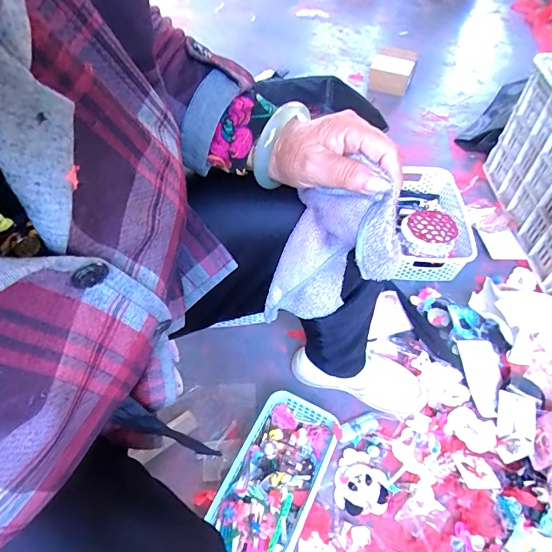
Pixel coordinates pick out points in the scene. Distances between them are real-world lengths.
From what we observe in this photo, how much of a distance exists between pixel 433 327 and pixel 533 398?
0.204 m

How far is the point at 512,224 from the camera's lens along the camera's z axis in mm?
917

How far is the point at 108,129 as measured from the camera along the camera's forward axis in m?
0.205

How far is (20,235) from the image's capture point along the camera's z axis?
171mm

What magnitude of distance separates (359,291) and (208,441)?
0.435 meters

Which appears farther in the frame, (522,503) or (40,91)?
(522,503)

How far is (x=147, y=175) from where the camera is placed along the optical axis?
235 mm

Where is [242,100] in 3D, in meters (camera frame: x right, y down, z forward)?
(-0.028, -0.149, 0.336)

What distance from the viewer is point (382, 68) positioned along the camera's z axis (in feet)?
4.379

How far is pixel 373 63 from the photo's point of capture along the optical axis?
139.8cm

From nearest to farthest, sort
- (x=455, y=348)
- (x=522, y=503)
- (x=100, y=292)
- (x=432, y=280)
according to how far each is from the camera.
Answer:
1. (x=100, y=292)
2. (x=522, y=503)
3. (x=455, y=348)
4. (x=432, y=280)

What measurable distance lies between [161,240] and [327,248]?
15.8 centimetres

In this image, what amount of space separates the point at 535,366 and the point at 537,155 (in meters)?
0.455

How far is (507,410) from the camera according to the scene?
2.193ft

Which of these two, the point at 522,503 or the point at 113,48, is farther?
the point at 522,503

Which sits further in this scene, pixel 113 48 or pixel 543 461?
pixel 543 461

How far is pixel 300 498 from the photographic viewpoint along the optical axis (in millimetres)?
606

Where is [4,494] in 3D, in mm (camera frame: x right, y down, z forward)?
(-118, 95, 173)

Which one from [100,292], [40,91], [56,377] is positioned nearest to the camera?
[40,91]

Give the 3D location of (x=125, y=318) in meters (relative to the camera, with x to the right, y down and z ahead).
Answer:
(-0.083, 0.023, 0.217)

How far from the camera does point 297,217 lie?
0.359 m

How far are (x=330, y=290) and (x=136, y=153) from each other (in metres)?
0.232

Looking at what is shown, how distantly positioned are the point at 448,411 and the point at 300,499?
297mm
